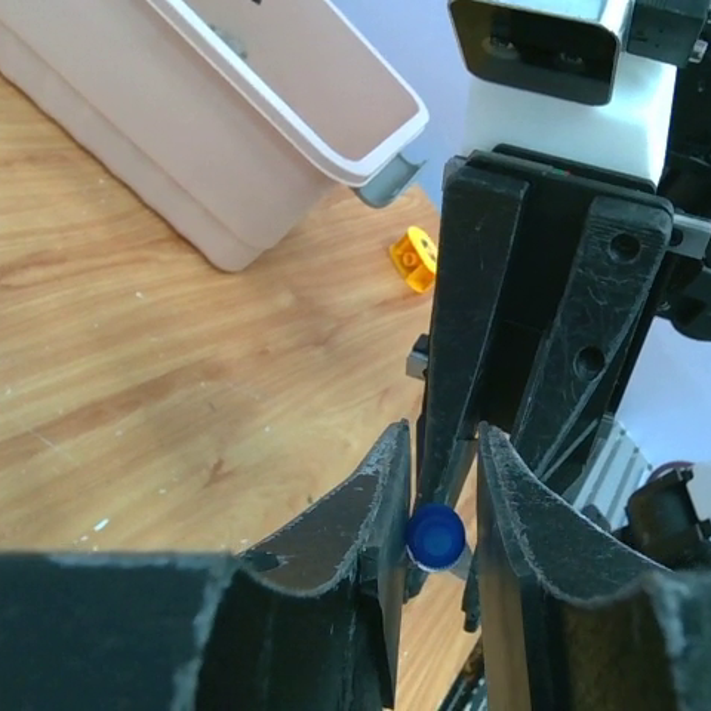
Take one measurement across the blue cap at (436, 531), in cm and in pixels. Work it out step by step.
Actual size ≈ 1.3 cm
Opposite edges: (436, 504), (436, 571)
Size in the image = 571 − 504 = 67 px
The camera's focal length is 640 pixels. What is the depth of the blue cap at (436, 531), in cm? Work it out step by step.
Depth = focal length × actual size ÷ size in the image = 640 × 1.3 ÷ 67 = 12.4 cm
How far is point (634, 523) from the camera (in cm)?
54.1
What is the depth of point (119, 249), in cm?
42.4
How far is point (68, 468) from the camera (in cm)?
32.5
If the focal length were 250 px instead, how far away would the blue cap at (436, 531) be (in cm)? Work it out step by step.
Depth = focal length × actual size ÷ size in the image = 250 × 1.3 ÷ 67 = 4.9 cm
